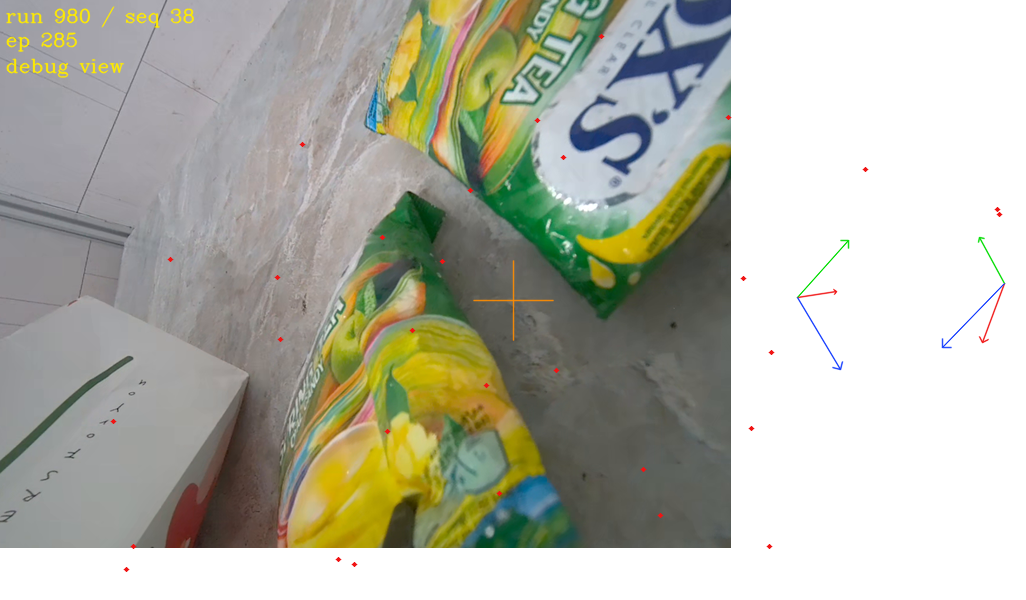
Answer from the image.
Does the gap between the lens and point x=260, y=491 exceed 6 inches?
Yes.
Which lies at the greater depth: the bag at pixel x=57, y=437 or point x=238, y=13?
Point x=238, y=13.
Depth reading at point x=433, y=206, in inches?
6.7 inches.
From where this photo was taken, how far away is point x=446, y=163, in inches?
5.8 inches.
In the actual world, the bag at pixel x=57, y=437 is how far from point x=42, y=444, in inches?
0.2 inches.
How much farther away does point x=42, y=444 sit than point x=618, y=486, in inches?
4.0 inches.
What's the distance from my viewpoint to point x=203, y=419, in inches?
9.4 inches.
